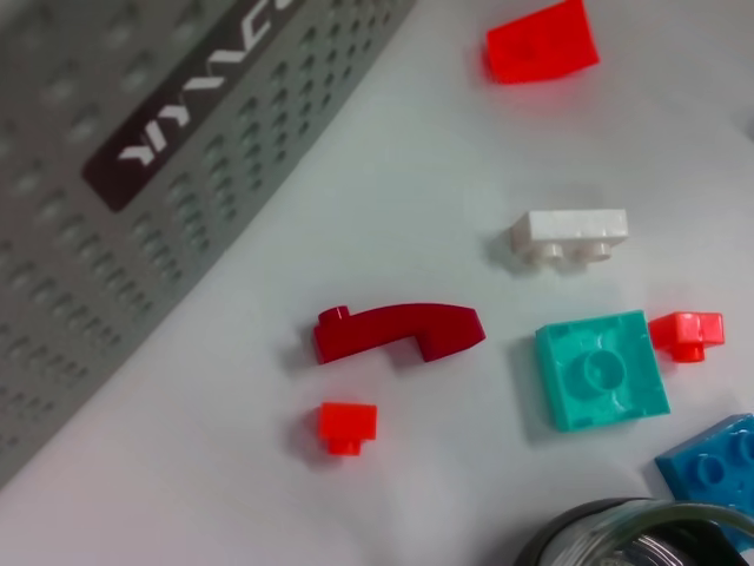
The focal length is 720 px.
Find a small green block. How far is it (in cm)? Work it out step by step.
Position in the image: (597, 362)
Edge pixels: (544, 381), (655, 360)
Span in pixels = √((655 - 544)² + (381 - 360)²) = 113 px
True span ≈ 3.3 cm
Distance = focal length × true span / span in pixels = 720 × 3.3 / 113 = 21.0 cm
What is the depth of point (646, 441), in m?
0.22
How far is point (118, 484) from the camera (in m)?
0.20
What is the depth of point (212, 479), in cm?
20.1
